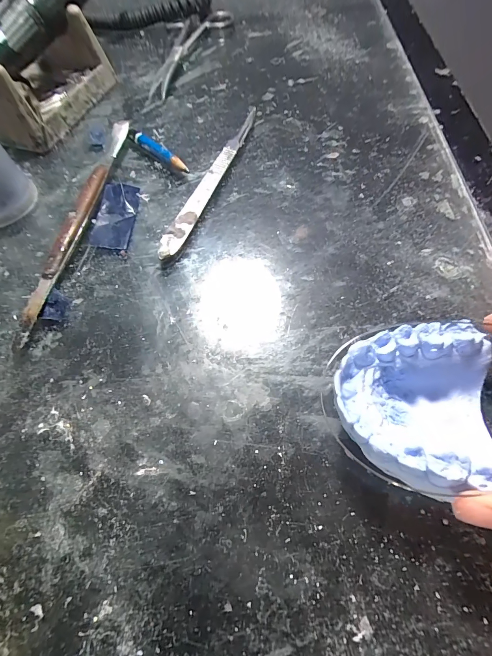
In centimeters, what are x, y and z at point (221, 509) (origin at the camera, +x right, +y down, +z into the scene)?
(-0.9, 6.7, 11.0)

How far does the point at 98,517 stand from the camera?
0.11 metres

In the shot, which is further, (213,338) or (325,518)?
(213,338)

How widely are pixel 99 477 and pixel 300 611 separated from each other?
0.278 ft

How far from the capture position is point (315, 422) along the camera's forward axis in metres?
0.12

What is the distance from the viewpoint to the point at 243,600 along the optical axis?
0.317ft

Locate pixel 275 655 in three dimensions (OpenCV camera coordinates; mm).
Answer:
(9, 101, 90)

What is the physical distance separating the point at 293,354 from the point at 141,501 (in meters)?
0.09

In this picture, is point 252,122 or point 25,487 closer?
point 25,487

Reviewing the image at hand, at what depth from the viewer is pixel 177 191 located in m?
0.20

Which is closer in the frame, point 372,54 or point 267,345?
point 267,345

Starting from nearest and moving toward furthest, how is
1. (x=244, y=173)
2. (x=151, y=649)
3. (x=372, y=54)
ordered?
1. (x=151, y=649)
2. (x=244, y=173)
3. (x=372, y=54)

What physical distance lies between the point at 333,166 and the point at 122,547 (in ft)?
0.74

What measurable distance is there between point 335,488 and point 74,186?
0.743 ft

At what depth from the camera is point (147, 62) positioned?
292mm

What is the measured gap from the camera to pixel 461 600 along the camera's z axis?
0.314 ft

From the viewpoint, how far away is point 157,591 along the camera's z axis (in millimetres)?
98

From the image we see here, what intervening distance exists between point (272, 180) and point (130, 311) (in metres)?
0.12

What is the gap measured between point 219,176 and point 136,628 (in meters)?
0.22

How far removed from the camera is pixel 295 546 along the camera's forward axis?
0.10 meters

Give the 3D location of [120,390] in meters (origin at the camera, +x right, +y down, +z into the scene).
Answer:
(-0.055, 0.028, 0.135)

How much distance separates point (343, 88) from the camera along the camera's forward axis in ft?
0.82

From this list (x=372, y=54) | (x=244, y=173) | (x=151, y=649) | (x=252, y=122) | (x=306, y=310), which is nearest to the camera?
(x=151, y=649)
